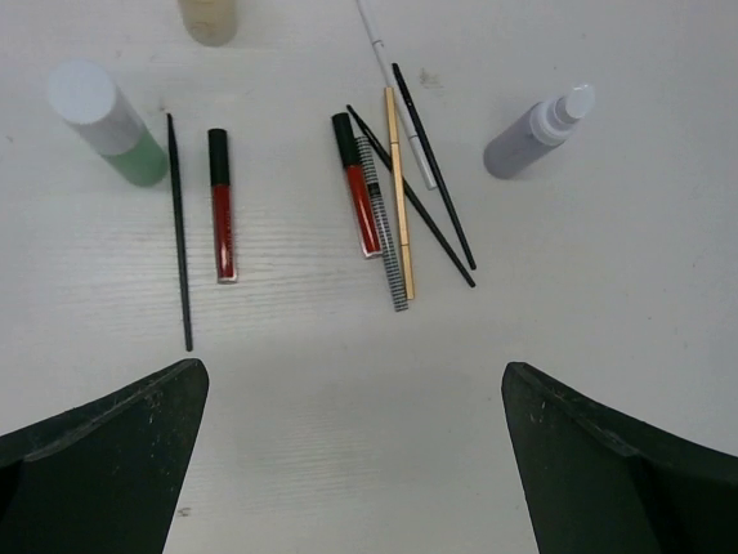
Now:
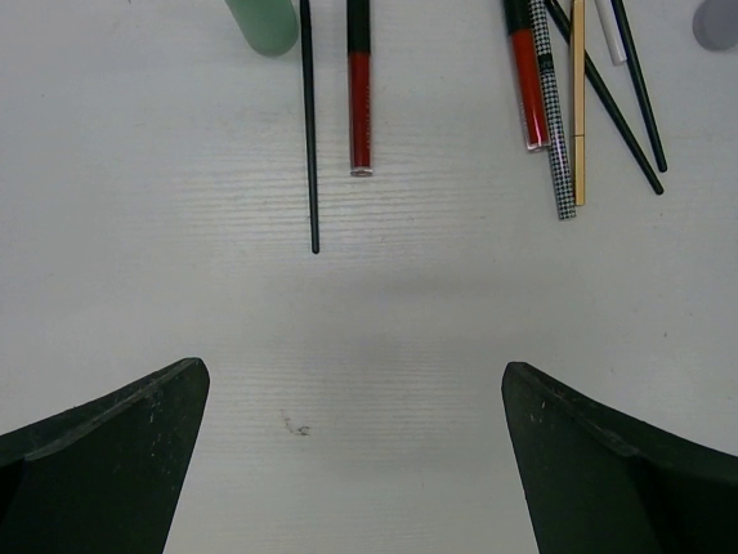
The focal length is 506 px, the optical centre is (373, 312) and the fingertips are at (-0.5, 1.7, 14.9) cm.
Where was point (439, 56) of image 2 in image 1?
[289, 185]
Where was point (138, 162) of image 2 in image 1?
[19, 279]
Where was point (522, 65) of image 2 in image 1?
[355, 191]
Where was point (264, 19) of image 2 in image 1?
[136, 158]
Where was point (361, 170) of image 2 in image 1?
[226, 279]
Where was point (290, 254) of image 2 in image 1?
[166, 353]
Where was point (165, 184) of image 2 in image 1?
[46, 298]
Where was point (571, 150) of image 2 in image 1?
[400, 256]
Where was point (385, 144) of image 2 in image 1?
[247, 256]
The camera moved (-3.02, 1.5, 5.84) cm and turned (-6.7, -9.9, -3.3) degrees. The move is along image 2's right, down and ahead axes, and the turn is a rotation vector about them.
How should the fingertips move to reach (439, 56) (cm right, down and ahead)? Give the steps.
Match in image 1: (289, 185)
Lens distortion: small
Corrected for the turn = (289, 185) rotated by (6.7, 9.9, 3.3) degrees = (385, 120)
Disparity in y = 120 - 56 = 64 px
Pixels from centre = 120 - 312 = -192 px
Depth = (focal length * move down - pixels from centre * move ahead) / disparity = (506 * 1.5 - (-192) * 5.84) / 64 = (759 - (-1121.28)) / 64 = 1880.28 / 64 = 29.4 cm
Right of the camera ≈ 3.9 cm
Down from the camera ≈ -15.1 cm
From the fingertips = (right, down, depth) - fingertips = (3.9, -15.1, 29.4) - (-0.5, 1.7, 14.9) = (4.4, -16.8, 14.5) cm
Is that point where the fingertips would close? no
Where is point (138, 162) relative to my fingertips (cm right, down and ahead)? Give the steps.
Match in image 1: (19, 279)
Lens distortion: small
Corrected for the turn = (19, 279) rotated by (6.7, 9.9, 3.3) degrees = (136, 208)
Disparity in y = 208 - 162 = 46 px
Pixels from centre = 208 - 312 = -104 px
Depth = (focal length * move down - pixels from centre * move ahead) / disparity = (506 * 1.5 - (-104) * 5.84) / 46 = (759 - (-607.36)) / 46 = 1366.36 / 46 = 29.7 cm
Right of the camera ≈ -14.0 cm
Down from the camera ≈ -8.9 cm
From the fingertips = (right, down, depth) - fingertips = (-14.0, -8.9, 29.7) - (-0.5, 1.7, 14.9) = (-13.5, -10.6, 14.8) cm
Is that point where the fingertips would close? no
